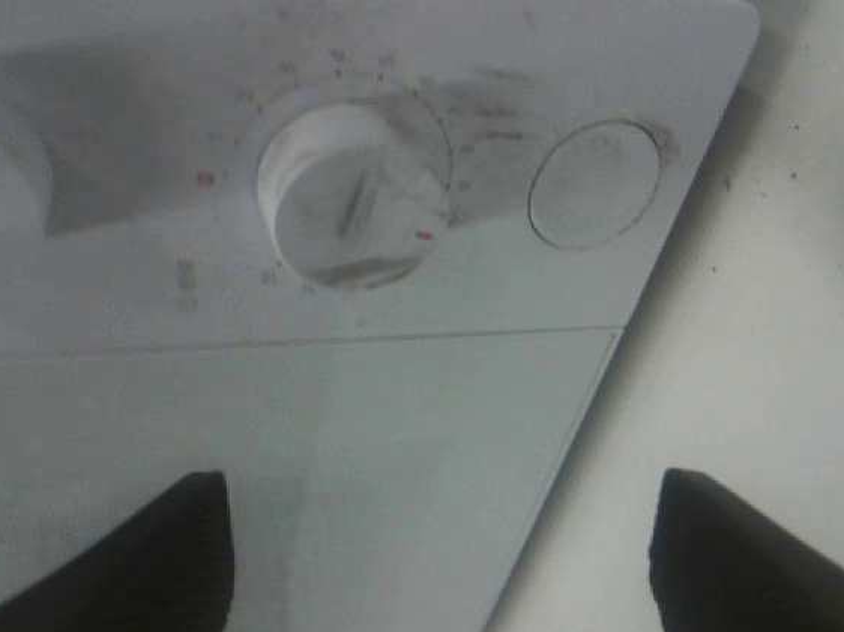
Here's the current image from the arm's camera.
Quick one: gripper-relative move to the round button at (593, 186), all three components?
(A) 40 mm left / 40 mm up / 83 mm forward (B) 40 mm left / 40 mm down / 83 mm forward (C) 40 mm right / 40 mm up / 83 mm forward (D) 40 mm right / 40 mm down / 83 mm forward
(C) 40 mm right / 40 mm up / 83 mm forward

